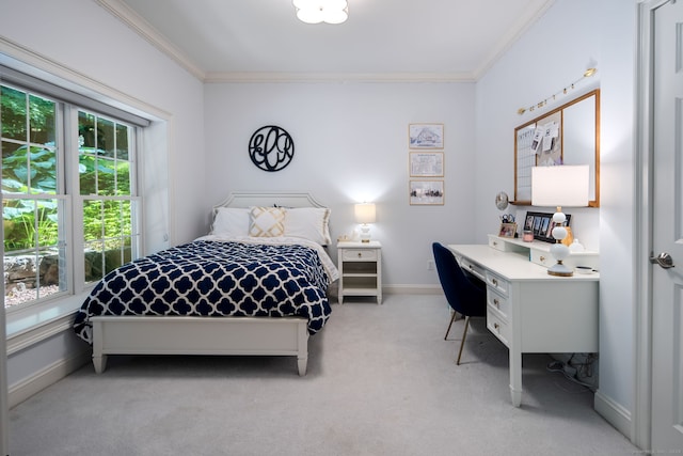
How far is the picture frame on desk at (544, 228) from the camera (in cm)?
275.0
